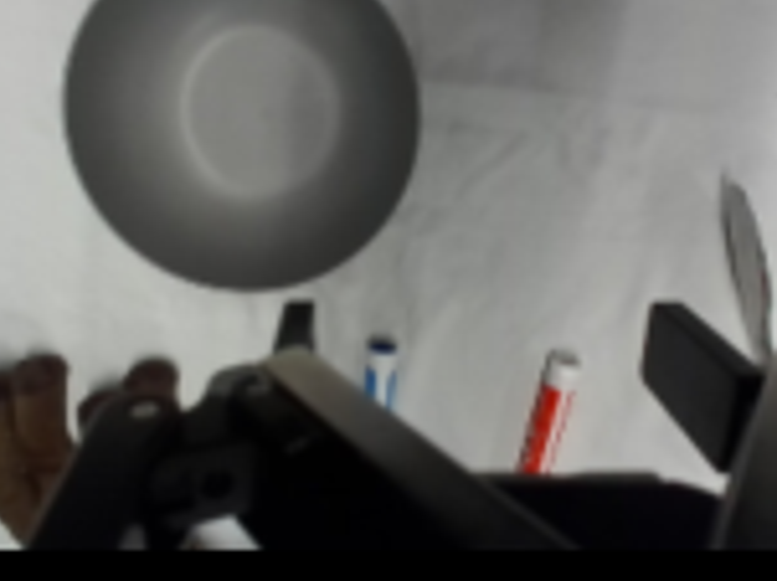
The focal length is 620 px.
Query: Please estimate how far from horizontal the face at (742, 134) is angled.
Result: 0 deg
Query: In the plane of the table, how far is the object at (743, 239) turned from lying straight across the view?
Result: 70 deg
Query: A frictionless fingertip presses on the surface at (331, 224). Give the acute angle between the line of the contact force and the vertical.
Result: 55 deg
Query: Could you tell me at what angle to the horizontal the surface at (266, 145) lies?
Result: 2 deg
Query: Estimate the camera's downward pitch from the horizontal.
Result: 71 deg
